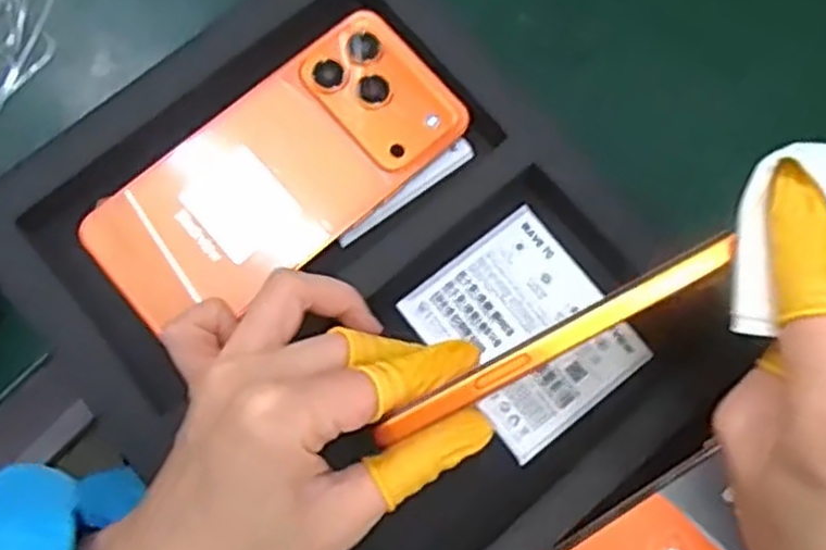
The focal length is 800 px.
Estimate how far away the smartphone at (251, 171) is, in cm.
35.0
